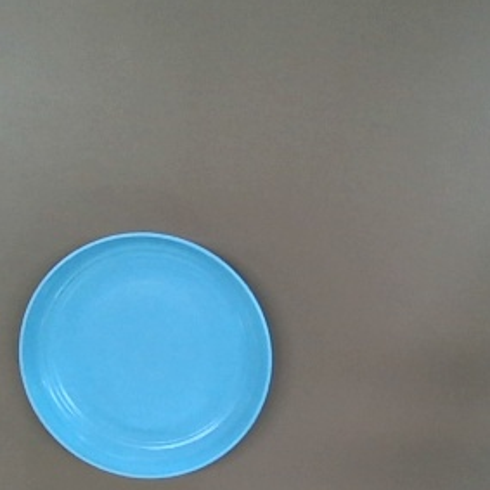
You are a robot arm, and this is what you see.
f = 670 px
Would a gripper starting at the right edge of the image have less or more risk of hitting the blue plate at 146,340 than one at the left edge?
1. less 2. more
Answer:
1
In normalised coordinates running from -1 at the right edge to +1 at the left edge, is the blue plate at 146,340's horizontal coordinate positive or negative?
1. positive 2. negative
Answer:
1
